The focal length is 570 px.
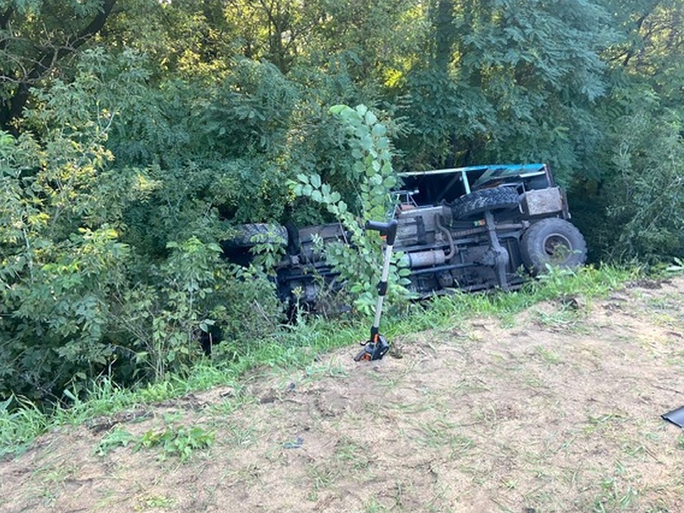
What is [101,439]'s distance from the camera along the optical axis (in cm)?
318

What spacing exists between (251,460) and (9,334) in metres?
3.21

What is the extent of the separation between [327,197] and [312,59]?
468 centimetres

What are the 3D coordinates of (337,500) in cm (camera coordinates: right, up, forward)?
(-2, -110, 255)

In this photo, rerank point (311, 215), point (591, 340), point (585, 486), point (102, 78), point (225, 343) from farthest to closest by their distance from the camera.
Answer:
point (311, 215)
point (102, 78)
point (225, 343)
point (591, 340)
point (585, 486)

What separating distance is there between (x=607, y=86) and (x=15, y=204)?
33.9 ft

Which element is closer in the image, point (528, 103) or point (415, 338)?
point (415, 338)

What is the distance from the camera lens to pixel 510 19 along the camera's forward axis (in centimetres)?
929

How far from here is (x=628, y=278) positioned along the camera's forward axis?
5.77 m

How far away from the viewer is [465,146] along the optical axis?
10.6 metres

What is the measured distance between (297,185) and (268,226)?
2.35 meters

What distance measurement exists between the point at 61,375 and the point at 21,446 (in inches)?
68.5

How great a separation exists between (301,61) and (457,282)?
416 cm

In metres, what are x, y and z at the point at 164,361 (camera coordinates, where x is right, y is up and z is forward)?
(-1.40, -0.83, 4.48)

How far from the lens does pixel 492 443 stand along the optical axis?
9.49ft

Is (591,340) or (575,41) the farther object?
(575,41)

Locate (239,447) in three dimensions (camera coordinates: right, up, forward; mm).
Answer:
(-543, -1015, 3008)

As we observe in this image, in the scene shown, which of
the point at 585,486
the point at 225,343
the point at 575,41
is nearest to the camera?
the point at 585,486

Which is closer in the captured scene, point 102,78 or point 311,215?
point 102,78

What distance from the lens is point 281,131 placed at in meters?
7.41

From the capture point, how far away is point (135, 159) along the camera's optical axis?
23.3ft

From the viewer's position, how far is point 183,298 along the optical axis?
15.8 feet

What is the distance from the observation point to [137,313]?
481cm
